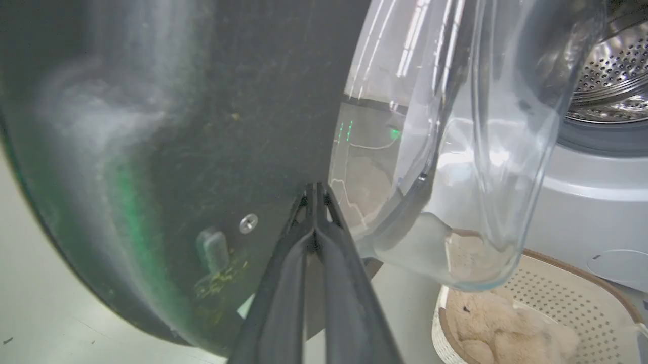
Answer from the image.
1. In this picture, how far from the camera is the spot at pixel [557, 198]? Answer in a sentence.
Along the camera's viewing axis, the spot at pixel [557, 198] is 17.6 inches out.
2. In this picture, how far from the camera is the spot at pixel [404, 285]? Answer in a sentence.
Along the camera's viewing axis, the spot at pixel [404, 285] is 22.6 inches out.
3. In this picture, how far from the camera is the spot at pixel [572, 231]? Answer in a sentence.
Along the camera's viewing axis, the spot at pixel [572, 231] is 18.6 inches out.
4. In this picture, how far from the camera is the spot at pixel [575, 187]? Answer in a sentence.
Along the camera's viewing axis, the spot at pixel [575, 187] is 16.8 inches out.
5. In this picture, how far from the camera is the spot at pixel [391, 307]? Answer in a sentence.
Along the camera's viewing axis, the spot at pixel [391, 307] is 21.3 inches out.
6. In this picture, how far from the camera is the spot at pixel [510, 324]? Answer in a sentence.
Along the camera's viewing axis, the spot at pixel [510, 324] is 15.2 inches out.
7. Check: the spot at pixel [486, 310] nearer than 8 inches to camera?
no
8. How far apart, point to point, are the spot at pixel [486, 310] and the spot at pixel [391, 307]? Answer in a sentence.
The vector from the spot at pixel [486, 310] to the spot at pixel [391, 307] has a length of 7.5 inches.
